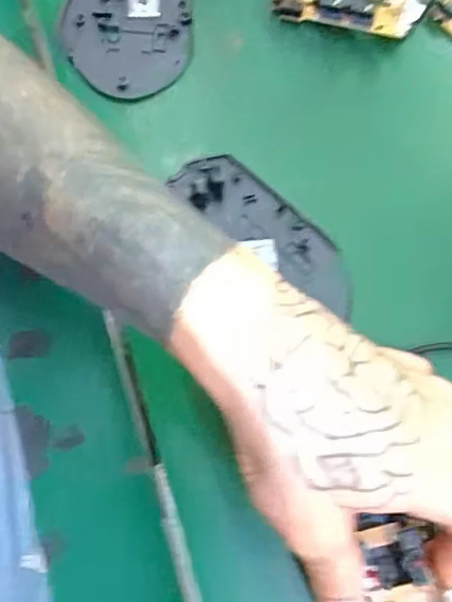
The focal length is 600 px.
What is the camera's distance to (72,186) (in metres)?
0.20

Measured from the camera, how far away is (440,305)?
13.27 inches

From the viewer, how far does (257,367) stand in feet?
0.61

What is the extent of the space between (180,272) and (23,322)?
12.2 centimetres

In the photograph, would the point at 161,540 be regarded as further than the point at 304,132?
No

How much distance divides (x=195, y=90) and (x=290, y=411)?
0.673ft

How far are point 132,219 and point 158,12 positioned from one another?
0.19 m

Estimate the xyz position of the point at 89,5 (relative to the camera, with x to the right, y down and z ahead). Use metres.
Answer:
(-0.077, -0.167, 0.326)

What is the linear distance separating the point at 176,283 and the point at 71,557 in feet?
0.45

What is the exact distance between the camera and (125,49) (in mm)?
318

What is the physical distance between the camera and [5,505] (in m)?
0.38

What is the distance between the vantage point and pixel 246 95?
0.33 metres

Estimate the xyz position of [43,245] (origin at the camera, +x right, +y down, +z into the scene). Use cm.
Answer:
(-6.3, -1.9, 20.6)

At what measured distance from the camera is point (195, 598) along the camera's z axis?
0.25m

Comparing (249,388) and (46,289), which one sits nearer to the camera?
(249,388)

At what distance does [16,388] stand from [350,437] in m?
0.15

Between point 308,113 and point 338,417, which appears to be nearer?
point 338,417

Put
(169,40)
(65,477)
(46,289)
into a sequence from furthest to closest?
1. (169,40)
2. (46,289)
3. (65,477)

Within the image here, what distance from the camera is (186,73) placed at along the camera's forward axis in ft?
1.05

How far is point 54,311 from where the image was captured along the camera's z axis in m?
0.28

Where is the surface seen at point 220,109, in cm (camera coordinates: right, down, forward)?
(-0.3, -10.7, 32.9)

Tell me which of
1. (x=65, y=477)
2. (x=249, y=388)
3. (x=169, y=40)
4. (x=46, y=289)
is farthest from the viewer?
(x=169, y=40)

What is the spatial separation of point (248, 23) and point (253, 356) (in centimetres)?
22.3
